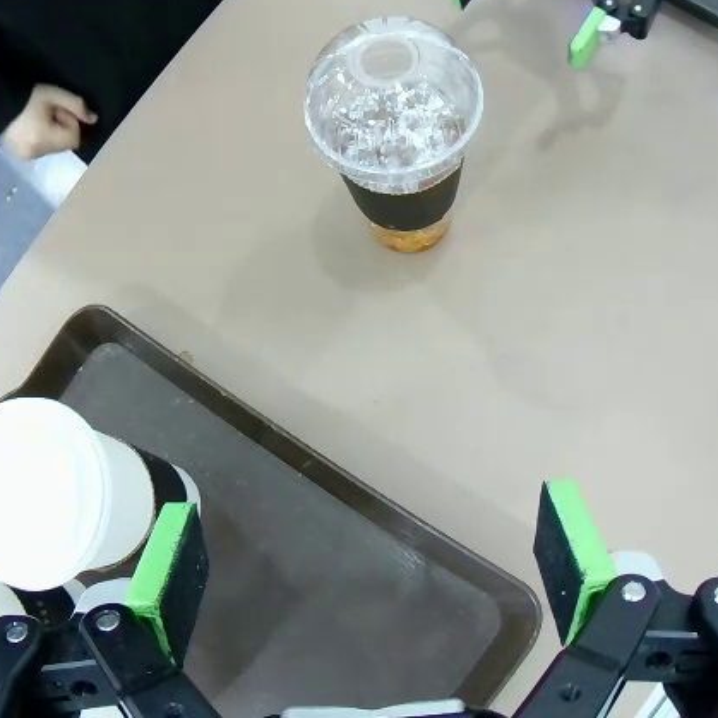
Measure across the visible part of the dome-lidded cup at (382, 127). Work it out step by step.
Actual span: about 8.2 cm
Endpoints: (303, 103), (464, 153)
Span in the image = sqrt((464 - 303)^2 + (153 - 103)^2) = 169 px
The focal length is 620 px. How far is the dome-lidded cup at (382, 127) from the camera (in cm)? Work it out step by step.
Distance from the camera = focal length * actual span / span in the image = 620 * 8.2 / 169 = 30.1 cm
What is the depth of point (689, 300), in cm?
36.7
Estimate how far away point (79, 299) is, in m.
0.483
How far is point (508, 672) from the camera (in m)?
0.309
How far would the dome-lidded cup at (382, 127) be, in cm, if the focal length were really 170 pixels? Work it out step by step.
Distance from the camera = focal length * actual span / span in the image = 170 * 8.2 / 169 = 8.2 cm
